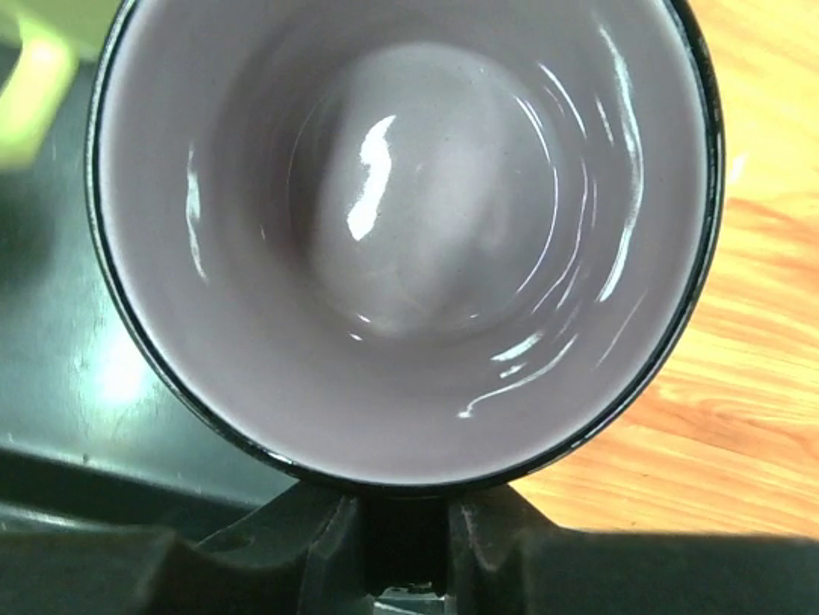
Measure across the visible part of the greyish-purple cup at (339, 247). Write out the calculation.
True span ≈ 9.1 cm
Edge pixels: (98, 247), (712, 247)
Span in pixels = 712 - 98 = 614 px
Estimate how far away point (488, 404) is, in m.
0.103
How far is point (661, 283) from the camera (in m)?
0.091
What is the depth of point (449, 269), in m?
0.122
